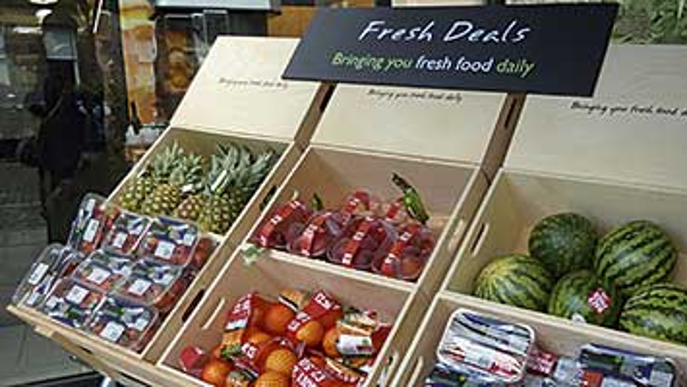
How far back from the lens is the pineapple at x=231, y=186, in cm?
419.8 cm

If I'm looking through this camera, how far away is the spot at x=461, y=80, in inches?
136.5 in

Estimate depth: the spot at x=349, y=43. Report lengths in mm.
3805 mm

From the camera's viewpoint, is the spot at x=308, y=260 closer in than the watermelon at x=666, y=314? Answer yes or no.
no

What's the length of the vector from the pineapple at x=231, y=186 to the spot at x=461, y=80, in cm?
109.1 cm

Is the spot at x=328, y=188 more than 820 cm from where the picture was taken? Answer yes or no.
no

